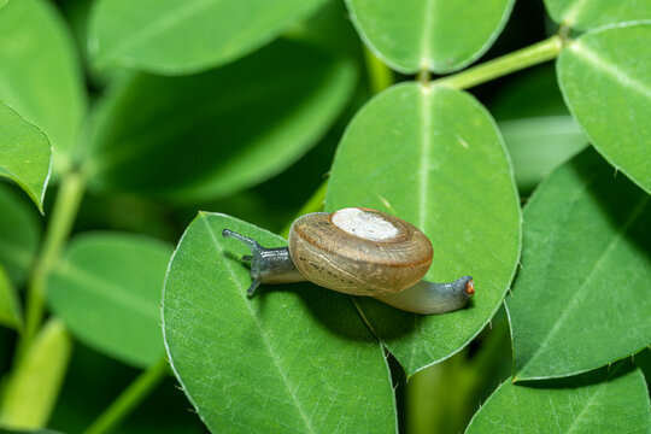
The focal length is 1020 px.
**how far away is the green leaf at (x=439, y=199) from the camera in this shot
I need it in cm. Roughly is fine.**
Looks like 10 centimetres.

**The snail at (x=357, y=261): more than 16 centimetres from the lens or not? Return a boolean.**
false

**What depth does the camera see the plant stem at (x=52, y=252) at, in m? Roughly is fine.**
Roughly 0.13 metres.

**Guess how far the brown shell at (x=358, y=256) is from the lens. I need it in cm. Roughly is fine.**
I'd estimate 10 centimetres.

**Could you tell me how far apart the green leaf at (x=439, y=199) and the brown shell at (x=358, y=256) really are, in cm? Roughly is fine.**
I get 1 centimetre.

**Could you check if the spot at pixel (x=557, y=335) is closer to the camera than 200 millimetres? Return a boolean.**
true

